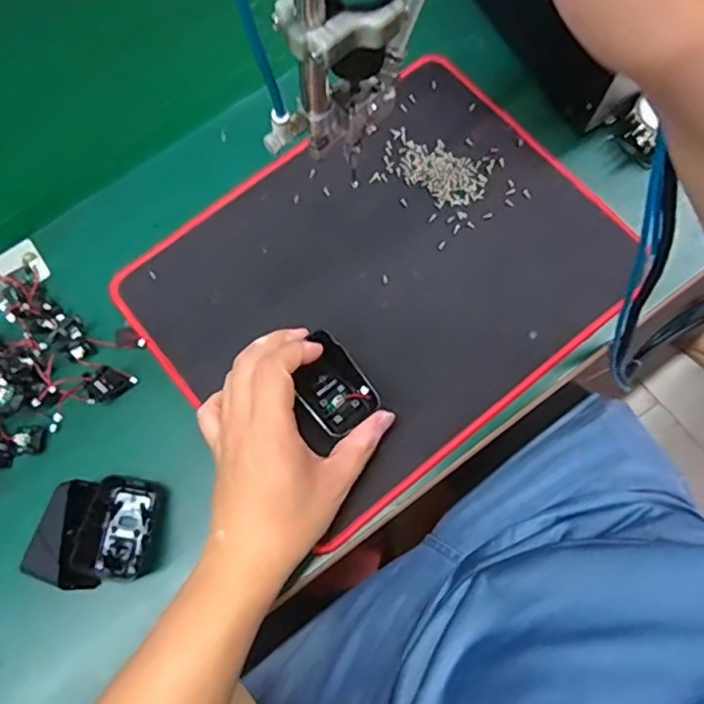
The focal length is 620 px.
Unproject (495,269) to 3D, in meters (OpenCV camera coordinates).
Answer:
(0.109, -0.062, 0.484)

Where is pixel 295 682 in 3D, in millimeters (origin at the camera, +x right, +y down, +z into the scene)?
(-58, 332, 604)

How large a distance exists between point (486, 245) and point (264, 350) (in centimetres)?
20.5

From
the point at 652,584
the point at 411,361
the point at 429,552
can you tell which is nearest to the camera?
the point at 652,584

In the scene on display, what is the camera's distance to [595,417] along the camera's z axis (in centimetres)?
63.7

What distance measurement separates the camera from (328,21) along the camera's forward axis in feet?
0.835

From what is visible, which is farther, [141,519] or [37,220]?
[37,220]

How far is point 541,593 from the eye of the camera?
0.425 m

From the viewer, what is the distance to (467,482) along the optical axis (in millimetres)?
750

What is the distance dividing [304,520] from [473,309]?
209 millimetres

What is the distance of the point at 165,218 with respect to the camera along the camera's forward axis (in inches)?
20.59

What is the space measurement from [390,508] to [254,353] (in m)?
0.143

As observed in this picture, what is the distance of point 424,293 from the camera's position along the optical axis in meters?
0.478

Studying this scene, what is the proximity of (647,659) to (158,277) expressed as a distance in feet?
1.358

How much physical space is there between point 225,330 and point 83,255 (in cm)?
14.0

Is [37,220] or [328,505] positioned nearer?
[328,505]

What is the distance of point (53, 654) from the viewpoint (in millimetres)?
399

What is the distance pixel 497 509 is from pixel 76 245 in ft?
1.469

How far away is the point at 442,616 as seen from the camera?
0.485 meters

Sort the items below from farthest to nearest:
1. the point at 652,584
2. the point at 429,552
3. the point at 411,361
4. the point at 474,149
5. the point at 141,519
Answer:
the point at 429,552, the point at 474,149, the point at 411,361, the point at 141,519, the point at 652,584

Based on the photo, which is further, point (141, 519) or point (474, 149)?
point (474, 149)

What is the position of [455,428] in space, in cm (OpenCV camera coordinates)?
(7.5, 5.7, 45.7)

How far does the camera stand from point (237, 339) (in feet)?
1.532
